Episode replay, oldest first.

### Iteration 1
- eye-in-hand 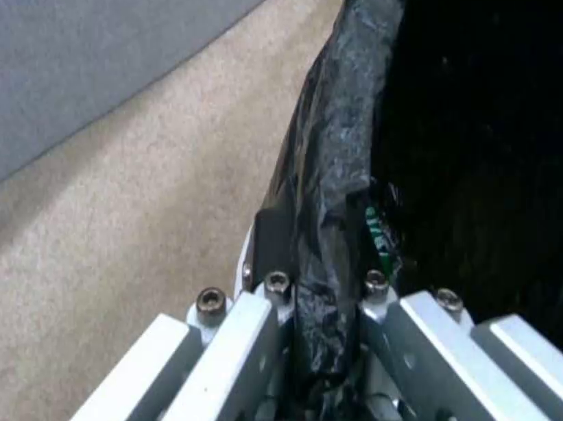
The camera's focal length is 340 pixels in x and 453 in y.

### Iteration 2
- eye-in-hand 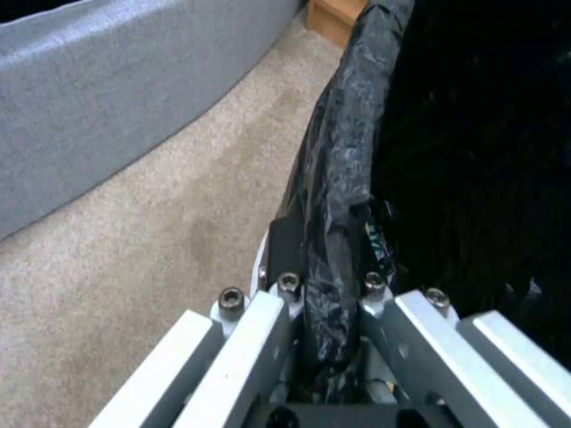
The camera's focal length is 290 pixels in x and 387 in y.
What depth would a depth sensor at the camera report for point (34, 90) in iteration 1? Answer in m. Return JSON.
{"result_m": 0.400}
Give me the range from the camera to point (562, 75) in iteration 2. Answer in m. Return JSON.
{"result_m": 0.169}
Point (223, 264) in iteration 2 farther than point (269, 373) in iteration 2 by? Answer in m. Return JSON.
{"result_m": 0.344}
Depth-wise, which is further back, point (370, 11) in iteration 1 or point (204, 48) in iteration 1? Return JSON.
{"result": "point (204, 48) in iteration 1"}
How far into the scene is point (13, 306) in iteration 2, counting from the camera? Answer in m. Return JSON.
{"result_m": 0.357}
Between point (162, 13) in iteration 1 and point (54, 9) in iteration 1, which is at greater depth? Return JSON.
{"result": "point (162, 13) in iteration 1"}
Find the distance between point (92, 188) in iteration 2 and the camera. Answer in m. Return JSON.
{"result_m": 0.446}
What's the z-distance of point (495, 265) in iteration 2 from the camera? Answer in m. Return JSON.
{"result_m": 0.216}
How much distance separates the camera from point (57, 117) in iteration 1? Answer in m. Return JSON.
{"result_m": 0.442}
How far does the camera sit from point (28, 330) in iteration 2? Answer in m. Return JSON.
{"result_m": 0.347}
